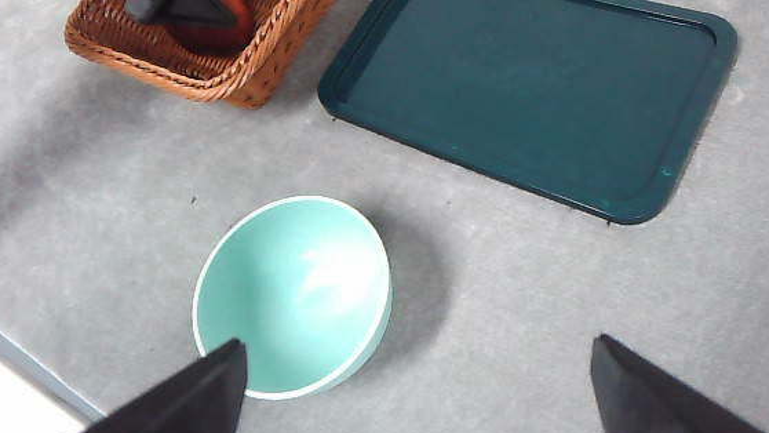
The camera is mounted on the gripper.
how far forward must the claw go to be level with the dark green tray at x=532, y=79 33.7 cm
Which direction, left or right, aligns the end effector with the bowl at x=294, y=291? left
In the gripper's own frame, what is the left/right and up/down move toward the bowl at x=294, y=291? 8.2 cm to the left, 12.7 cm down
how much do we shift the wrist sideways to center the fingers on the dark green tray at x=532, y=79 8.0 cm to the right
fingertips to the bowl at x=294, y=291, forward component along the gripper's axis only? 25.7 cm
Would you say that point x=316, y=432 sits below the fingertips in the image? yes
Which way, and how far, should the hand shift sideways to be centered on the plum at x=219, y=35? 15.8 cm to the left
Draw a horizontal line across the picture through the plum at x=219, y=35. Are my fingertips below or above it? below
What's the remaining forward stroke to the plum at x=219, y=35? 40.6 cm
